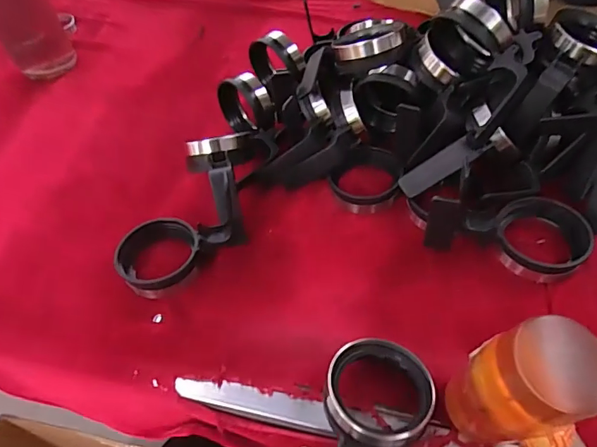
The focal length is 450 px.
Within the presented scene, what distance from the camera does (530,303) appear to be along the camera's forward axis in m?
0.352

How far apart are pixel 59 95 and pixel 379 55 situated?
44.6cm

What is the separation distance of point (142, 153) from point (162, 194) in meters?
0.076

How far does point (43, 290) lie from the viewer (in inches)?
15.94

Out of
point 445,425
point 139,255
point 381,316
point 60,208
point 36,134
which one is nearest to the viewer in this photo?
point 445,425

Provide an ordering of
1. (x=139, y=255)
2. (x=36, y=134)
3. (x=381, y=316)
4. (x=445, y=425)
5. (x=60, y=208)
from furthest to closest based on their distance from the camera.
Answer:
(x=36, y=134), (x=60, y=208), (x=139, y=255), (x=381, y=316), (x=445, y=425)

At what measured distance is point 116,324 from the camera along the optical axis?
379mm

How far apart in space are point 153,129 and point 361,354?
0.384m

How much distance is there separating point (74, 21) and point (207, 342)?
0.640m

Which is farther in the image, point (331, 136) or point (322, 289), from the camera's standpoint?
point (331, 136)

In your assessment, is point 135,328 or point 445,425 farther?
point 135,328

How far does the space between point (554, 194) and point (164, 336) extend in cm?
36.5

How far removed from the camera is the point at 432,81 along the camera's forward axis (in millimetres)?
413

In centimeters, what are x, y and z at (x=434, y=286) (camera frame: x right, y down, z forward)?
(11.4, 5.3, 37.3)

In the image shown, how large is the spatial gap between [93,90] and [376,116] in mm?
396

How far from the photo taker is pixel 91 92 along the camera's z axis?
0.612m

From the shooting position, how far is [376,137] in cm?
46.4

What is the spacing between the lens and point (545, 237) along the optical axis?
1.272 feet

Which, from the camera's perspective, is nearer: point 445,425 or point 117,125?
point 445,425

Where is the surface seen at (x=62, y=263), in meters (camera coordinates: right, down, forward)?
(-0.220, 0.038, 0.422)

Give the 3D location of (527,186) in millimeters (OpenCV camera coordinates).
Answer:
(206, -33, 399)

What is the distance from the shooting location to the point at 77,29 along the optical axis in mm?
719

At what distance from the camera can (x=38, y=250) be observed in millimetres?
433
